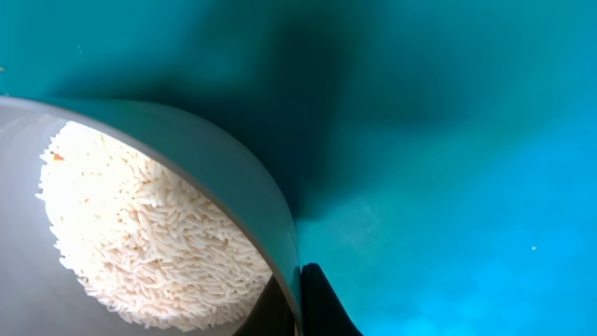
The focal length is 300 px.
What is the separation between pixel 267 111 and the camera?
9.9 centimetres

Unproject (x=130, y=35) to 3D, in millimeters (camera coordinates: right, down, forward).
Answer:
(-52, -41, 93)

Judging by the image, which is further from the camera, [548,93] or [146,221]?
[146,221]

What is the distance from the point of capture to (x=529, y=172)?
0.096 m

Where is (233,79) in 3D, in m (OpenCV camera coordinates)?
(-0.021, -0.028, 0.095)

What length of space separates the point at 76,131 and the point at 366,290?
0.124 m

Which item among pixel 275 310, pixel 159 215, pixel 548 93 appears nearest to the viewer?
pixel 275 310

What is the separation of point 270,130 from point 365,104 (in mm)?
32

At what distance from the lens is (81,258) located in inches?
4.53

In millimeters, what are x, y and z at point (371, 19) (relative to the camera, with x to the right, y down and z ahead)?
(20, -41, 83)

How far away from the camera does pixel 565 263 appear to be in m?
0.109

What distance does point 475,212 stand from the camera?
4.12 inches

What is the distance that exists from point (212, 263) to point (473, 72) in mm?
105

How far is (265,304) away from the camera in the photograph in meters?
0.066

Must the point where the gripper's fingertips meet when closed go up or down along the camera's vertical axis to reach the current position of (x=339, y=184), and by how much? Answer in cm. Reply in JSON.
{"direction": "up", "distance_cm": 2.8}

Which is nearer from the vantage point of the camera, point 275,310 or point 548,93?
point 275,310

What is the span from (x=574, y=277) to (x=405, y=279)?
60 mm

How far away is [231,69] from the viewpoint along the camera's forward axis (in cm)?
9.4

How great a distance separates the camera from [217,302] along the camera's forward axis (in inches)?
4.53

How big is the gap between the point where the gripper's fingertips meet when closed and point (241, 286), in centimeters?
2.8

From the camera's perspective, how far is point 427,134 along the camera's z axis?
0.095 m

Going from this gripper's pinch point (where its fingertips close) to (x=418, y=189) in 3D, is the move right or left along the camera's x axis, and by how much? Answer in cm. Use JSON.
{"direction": "right", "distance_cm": 4.1}

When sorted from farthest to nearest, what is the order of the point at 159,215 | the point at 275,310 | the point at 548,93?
1. the point at 159,215
2. the point at 548,93
3. the point at 275,310

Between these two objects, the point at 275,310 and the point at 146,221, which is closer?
the point at 275,310

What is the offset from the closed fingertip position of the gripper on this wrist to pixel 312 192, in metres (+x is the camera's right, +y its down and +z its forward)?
(0.006, -0.025, 0.014)
